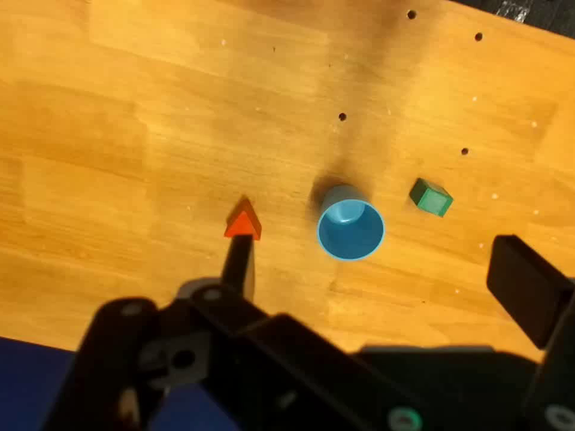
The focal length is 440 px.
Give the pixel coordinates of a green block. 432,199
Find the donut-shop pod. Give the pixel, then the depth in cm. donut-shop pod not visible
